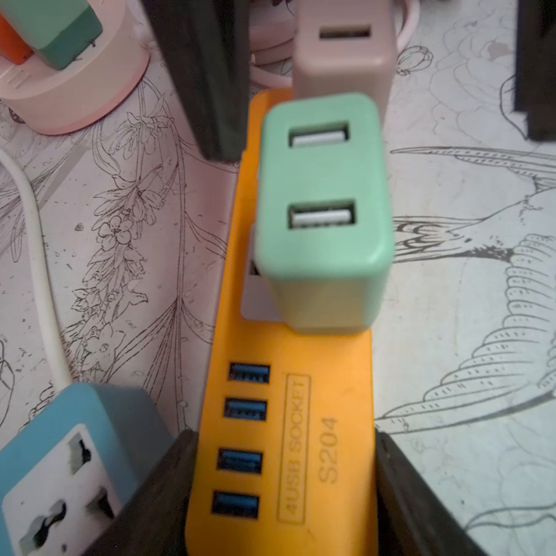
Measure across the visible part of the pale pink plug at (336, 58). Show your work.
Actual size ≈ 2.7 cm
Edges: (293, 57), (396, 61)
Size in the image = √((396 - 293)² + (61 - 57)²) = 103 px
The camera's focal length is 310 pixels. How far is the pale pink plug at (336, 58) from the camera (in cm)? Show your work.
Depth = focal length × actual size / size in the image = 310 × 2.7 / 103 = 8.1 cm
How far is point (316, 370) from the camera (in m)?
0.09
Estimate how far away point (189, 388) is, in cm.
13.0
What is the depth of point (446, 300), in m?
0.12
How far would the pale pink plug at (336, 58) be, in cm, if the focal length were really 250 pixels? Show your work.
Depth = focal length × actual size / size in the image = 250 × 2.7 / 103 = 6.6 cm
